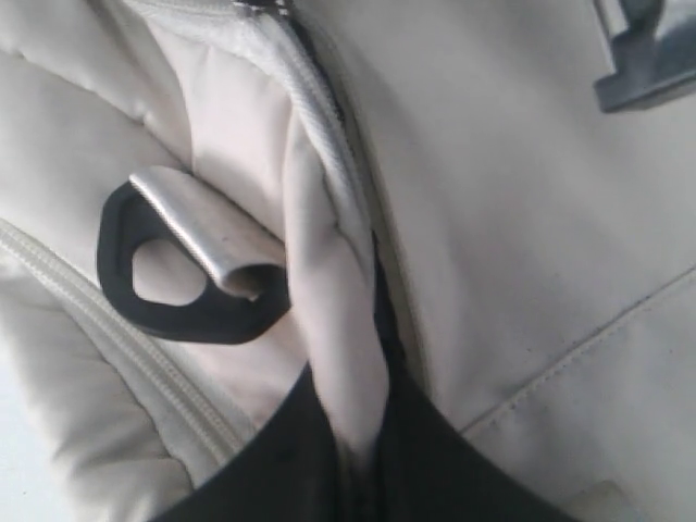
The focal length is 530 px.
Pixel <460, 471> lies at roughly 70 millimetres from the camera.
Out of pixel <271, 467> and pixel <320, 357>, closest to the camera is pixel <271, 467>.
Between pixel <464, 492> and pixel <303, 412>, the one that comes first in depth is pixel <464, 492>.
The image puts pixel <408, 419> at a depth of 83 millimetres.
From the viewpoint of this photo, pixel <296, 476> is 68 millimetres away.
